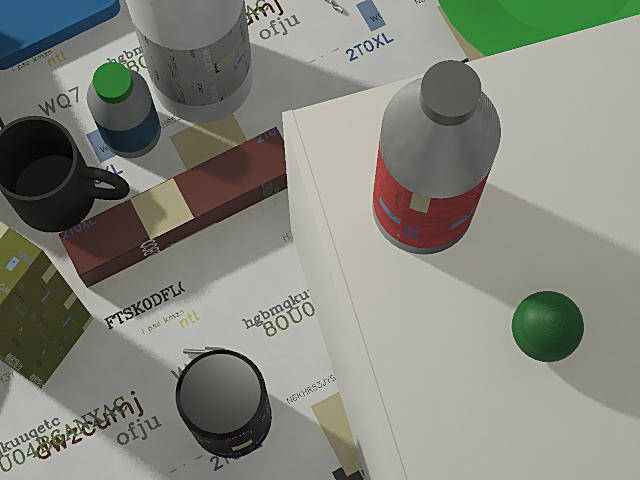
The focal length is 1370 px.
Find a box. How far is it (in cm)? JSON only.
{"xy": [177, 208], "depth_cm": 111.1}
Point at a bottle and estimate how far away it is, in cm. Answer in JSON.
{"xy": [123, 110], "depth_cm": 108.0}
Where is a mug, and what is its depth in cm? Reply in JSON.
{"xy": [44, 168], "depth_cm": 115.9}
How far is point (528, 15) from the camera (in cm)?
119.7
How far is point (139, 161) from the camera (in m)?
1.165
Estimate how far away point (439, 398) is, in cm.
82.9
